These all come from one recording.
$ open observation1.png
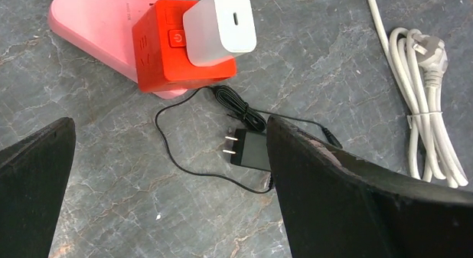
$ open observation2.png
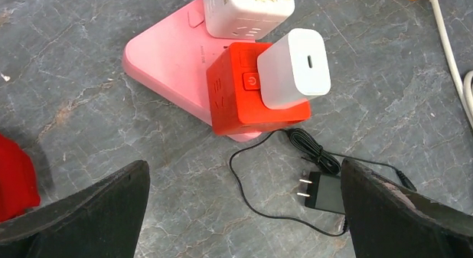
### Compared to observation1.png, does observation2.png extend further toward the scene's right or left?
Left

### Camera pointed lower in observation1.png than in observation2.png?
Yes

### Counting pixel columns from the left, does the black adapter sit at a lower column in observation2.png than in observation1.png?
No

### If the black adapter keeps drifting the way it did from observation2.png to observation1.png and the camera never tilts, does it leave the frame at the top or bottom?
Top

